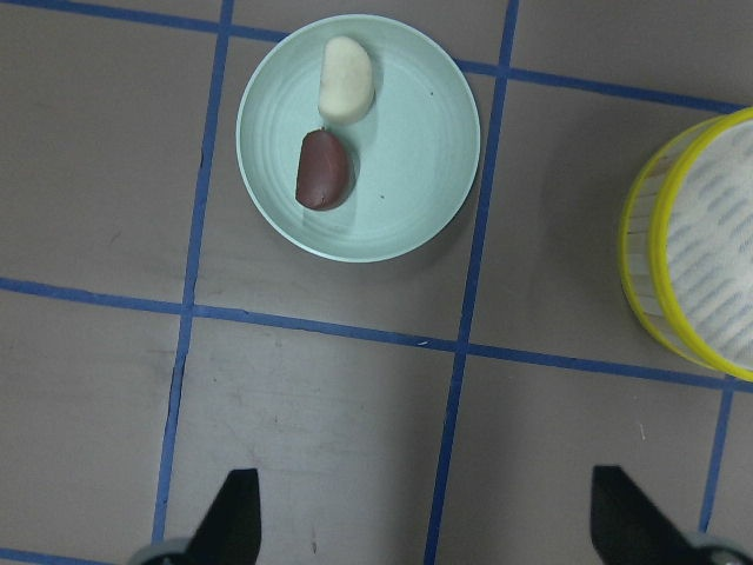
Relative to where the gripper currently aims, the brown bun lies 57 millimetres to the left and 120 millimetres up.
The brown bun lies ahead of the gripper tips, along the gripper axis, by 284 millimetres.
